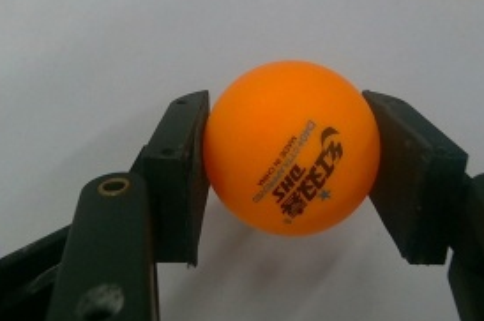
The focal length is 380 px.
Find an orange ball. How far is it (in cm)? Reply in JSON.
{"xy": [290, 131], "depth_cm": 8.2}
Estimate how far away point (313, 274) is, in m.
0.12
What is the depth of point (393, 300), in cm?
11.7
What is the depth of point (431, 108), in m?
0.15
